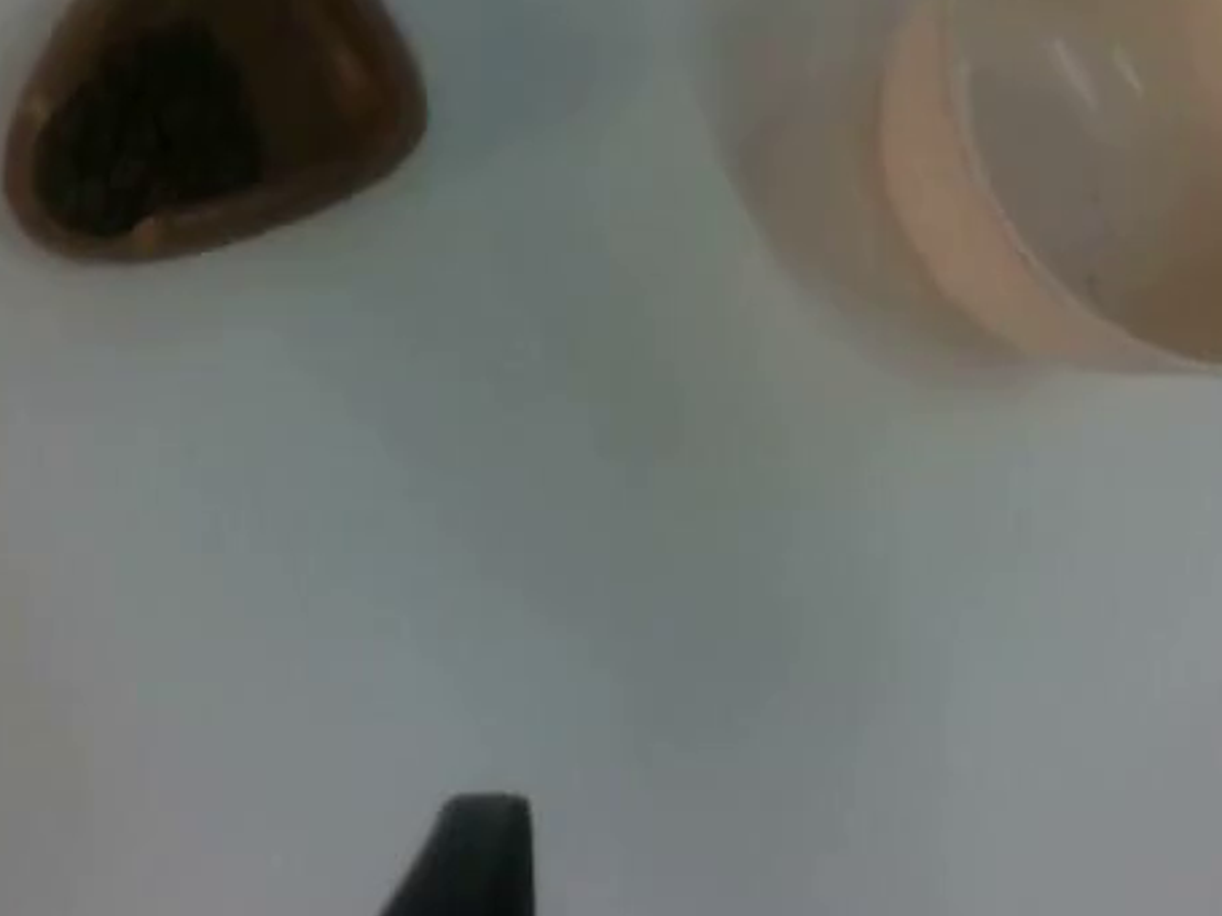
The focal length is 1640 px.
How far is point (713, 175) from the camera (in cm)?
43.4
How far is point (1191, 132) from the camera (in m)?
0.47
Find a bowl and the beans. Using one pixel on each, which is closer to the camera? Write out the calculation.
Bowl: at (1145, 87), depth ≈ 48.1 cm
Beans: at (162, 116), depth ≈ 36.0 cm
Compare the depths: 36.0 < 48.1
Closer: beans
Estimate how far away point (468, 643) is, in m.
0.38
